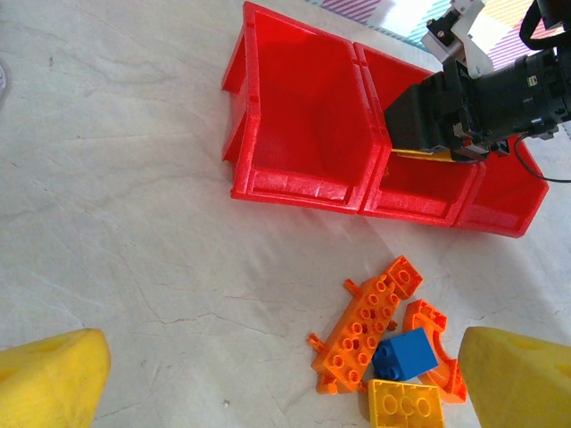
Taking its longest dimension, the small blue brick measures about 0.05 meters.
The estimated depth of the small blue brick from the camera is 0.27 meters.
As far as I can tell, the orange lego at column 343, row 357 is 0.26 meters from the camera.
